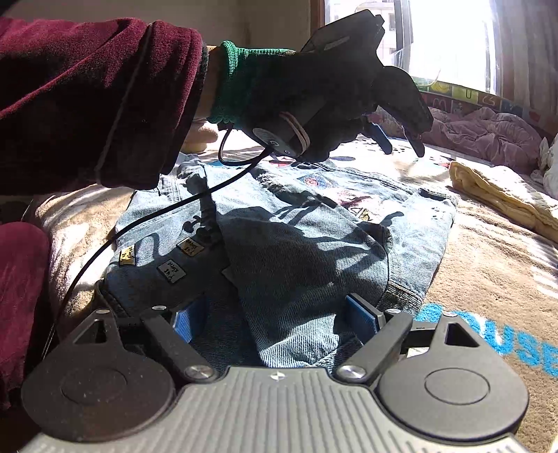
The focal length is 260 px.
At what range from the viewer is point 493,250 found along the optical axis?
215 mm

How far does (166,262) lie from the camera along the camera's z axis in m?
0.193

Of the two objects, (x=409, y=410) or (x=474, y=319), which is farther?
(x=474, y=319)

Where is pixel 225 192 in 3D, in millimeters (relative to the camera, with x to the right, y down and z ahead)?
(-59, -51, 303)

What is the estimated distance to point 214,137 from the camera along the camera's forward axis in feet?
1.991

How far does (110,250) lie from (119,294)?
8.3cm

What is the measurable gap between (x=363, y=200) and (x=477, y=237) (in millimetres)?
150

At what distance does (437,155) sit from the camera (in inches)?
31.10

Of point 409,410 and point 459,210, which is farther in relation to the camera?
point 459,210

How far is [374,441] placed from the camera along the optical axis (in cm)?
3.4

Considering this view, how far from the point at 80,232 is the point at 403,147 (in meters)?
1.001

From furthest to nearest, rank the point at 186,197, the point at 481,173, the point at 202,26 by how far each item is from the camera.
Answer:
the point at 202,26 → the point at 481,173 → the point at 186,197

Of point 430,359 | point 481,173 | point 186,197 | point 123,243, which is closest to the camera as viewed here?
point 430,359

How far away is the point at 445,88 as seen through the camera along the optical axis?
117.4 cm

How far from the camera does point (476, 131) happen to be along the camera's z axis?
101.6 cm

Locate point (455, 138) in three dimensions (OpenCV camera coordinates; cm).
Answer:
(93.2, -50.7, 104.5)

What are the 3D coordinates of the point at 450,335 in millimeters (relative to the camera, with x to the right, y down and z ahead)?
(62, 35, 72)

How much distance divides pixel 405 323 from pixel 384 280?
0.233 feet

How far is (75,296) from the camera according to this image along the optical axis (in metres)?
0.162

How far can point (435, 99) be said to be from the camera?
125.9 centimetres

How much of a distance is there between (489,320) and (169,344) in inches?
7.73

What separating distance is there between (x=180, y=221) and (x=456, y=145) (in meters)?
1.350

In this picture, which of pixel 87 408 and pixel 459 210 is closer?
pixel 87 408
